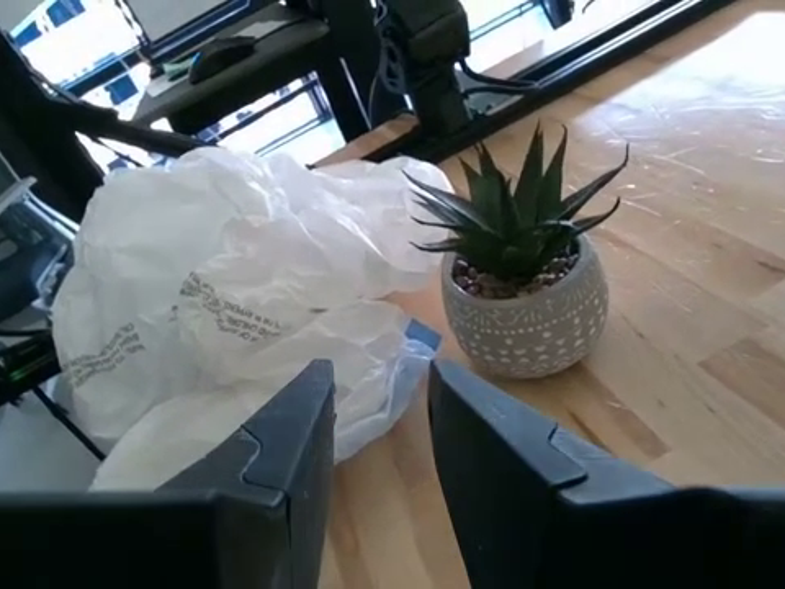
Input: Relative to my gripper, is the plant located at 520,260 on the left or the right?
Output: Easy: right.
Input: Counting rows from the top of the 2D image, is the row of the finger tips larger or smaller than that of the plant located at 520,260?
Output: The row number is larger for the finger tips.
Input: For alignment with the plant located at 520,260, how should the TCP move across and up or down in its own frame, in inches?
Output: Go 3.4 in to the right and 1.0 in down.
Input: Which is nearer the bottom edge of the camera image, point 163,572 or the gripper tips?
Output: Point 163,572 is nearer the bottom of the camera image than the gripper tips.
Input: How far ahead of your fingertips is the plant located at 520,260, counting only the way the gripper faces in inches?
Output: It's 6.8 in.
